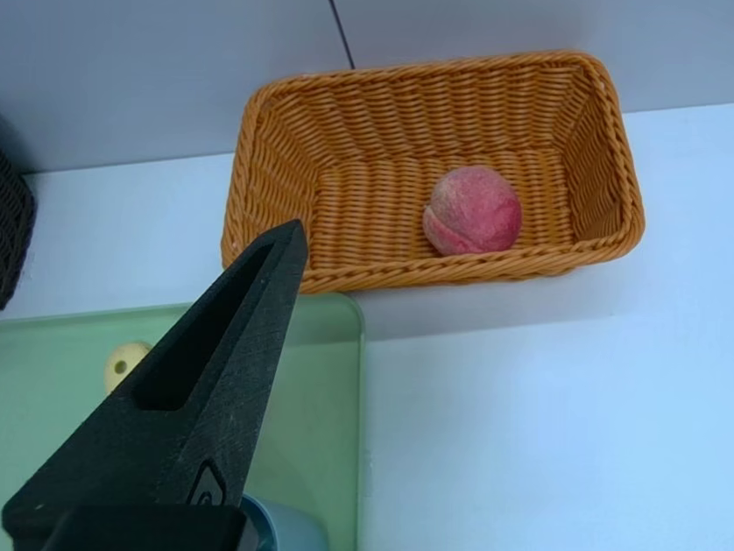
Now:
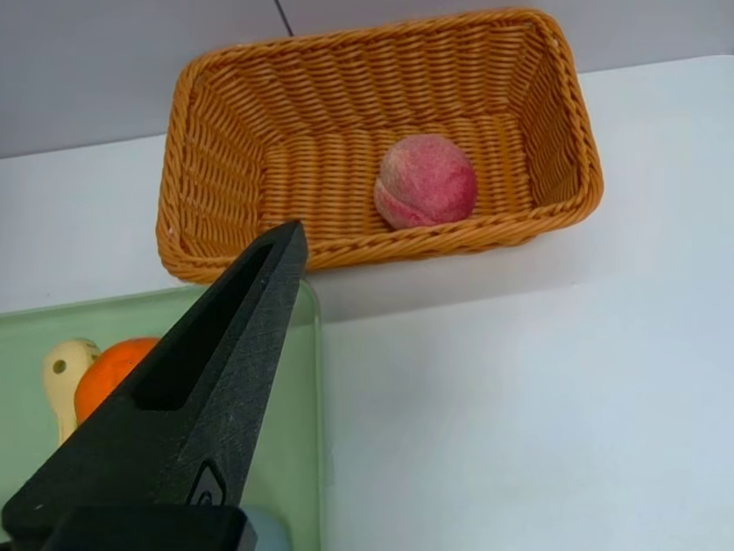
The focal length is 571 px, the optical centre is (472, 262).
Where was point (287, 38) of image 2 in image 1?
[349, 70]
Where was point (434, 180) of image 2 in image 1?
[482, 210]
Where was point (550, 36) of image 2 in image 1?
[597, 79]
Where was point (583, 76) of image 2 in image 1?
[626, 117]
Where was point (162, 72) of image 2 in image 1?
[231, 97]
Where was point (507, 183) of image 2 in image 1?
[549, 215]
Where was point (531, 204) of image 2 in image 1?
[571, 237]
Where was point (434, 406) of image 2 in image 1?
[471, 426]
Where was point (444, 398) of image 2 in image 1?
[481, 419]
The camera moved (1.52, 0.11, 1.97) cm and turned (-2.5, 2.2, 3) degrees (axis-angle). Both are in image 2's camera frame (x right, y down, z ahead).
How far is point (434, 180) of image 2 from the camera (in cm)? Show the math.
Match in image 1: (482, 210)
Lens distortion: small
Without the rotation = (482, 210) rotated by (2.5, -2.2, -3) degrees = (457, 185)
Parallax in x = 457 − 434 = 23 px
Pixels from centre = 457 − 472 = -15 px
Depth = (focal length × move right − pixels from centre × move ahead) / parallax = (571 × 1.52 − (-15) × 1.97) / 23 = (867.92 − (-29.55)) / 23 = 897.47 / 23 = 39.0 cm
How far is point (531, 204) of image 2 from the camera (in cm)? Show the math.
Match in image 1: (571, 237)
Lens distortion: small
Without the rotation = (571, 237) rotated by (2.5, -2.2, -3) degrees = (547, 208)
Parallax in x = 547 − 531 = 16 px
Pixels from centre = 547 − 472 = 75 px
Depth = (focal length × move right − pixels from centre × move ahead) / parallax = (571 × 1.52 − 75 × 1.97) / 16 = (867.92 − 147.75) / 16 = 720.17 / 16 = 45.0 cm
